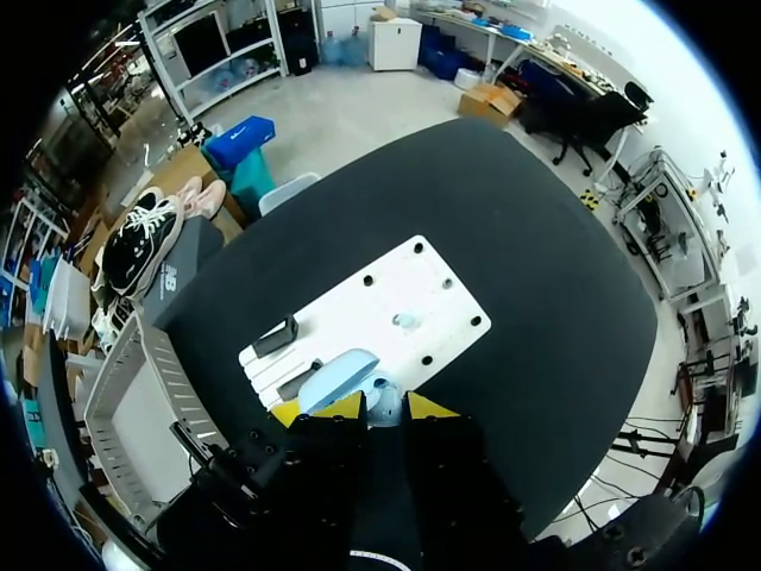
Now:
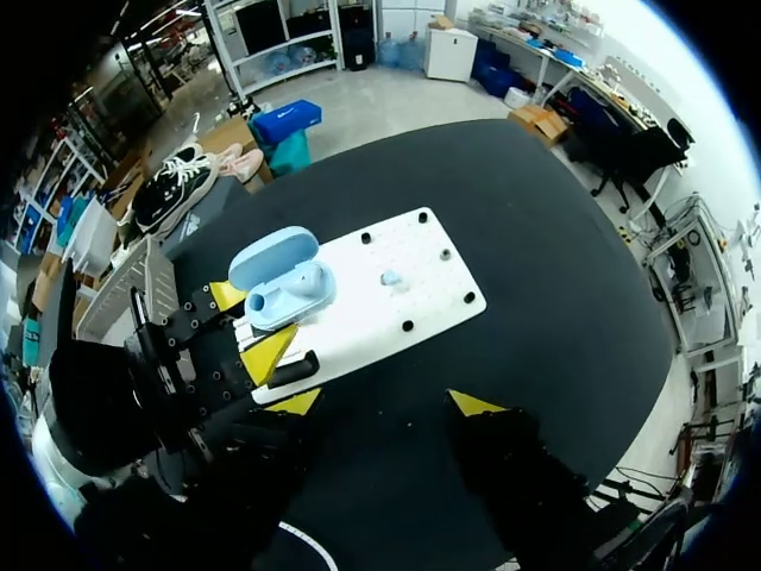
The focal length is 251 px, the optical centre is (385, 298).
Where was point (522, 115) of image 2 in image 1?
[475, 96]
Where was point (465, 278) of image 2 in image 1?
[469, 304]
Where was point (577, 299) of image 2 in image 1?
[568, 295]
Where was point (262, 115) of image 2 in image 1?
[214, 140]
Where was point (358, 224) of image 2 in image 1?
[354, 264]
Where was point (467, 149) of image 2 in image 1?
[443, 159]
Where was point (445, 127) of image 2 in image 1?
[416, 137]
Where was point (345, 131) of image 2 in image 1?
[299, 139]
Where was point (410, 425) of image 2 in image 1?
hidden
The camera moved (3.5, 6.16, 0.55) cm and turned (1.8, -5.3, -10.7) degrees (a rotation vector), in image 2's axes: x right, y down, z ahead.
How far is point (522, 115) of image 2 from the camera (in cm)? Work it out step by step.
In image 1: (475, 96)
Lens distortion: too large to triangulate
Depth ≈ 131.9 cm
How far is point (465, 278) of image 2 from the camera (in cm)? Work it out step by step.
In image 1: (469, 304)
Lens distortion: small
Corrected for the turn = (469, 304) rotated by (-1.8, 5.3, 10.7) degrees = (492, 331)
Disparity in y = 331 - 278 = 53 px
Pixels from centre = 331 - 298 = 33 px
Depth = (focal length * move down - pixels from centre * move ahead) / disparity = (251 * 6.16 - 33 * 0.55) / 53 = (1546.16 - 18.15) / 53 = 1528.01 / 53 = 28.8 cm
